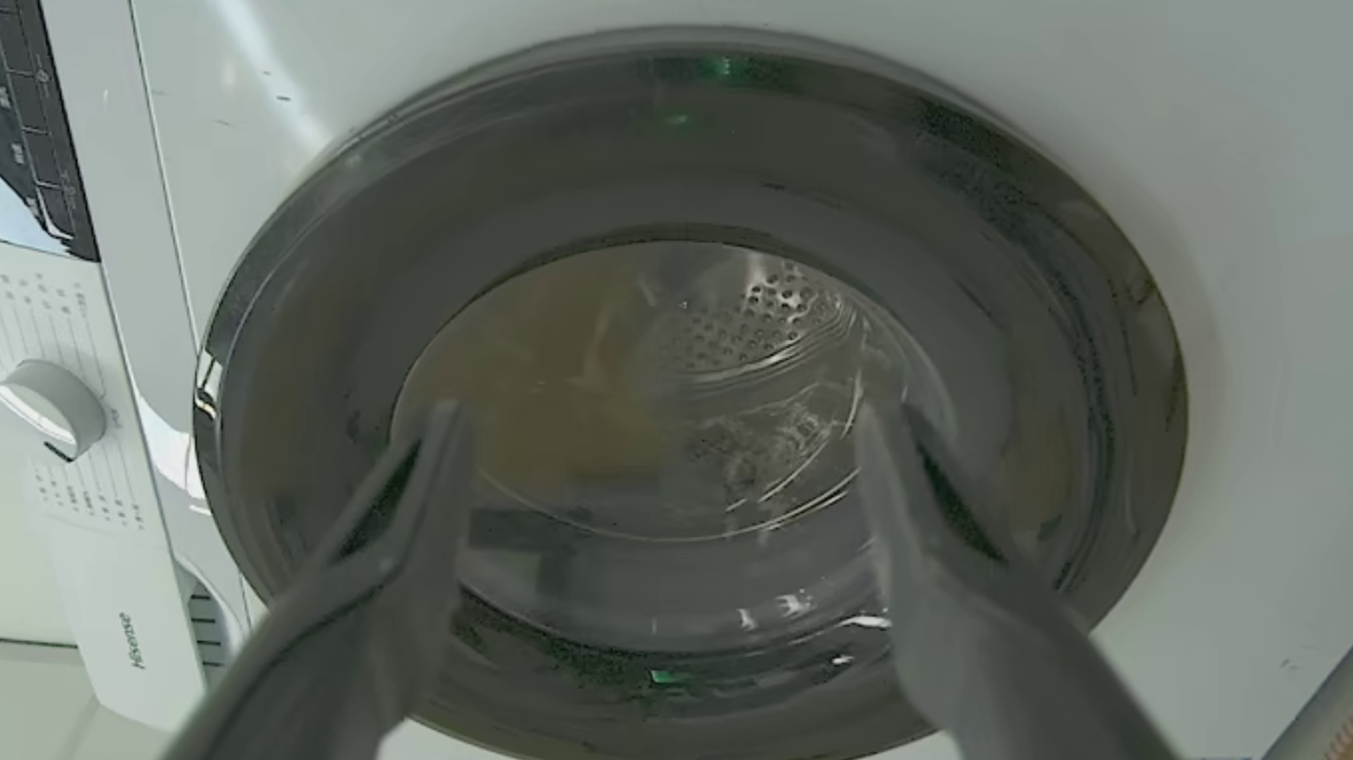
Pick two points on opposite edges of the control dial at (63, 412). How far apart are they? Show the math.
Physical size ≈ 5.3 cm
Edges: (16, 367), (95, 443)
Apparent size = sqrt((95 - 16)^2 + (443 - 367)^2) = 110 px
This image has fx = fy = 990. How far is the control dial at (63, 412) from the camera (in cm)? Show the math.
Distance from the camera = focal length * physical size / apparent size = 990 * 5.3 / 110 = 47.7 cm
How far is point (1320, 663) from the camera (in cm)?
62.8
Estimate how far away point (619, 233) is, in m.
0.419
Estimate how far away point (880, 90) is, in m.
0.357
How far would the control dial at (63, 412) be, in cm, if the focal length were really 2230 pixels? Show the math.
Distance from the camera = focal length * physical size / apparent size = 2230 * 5.3 / 110 = 107.4 cm
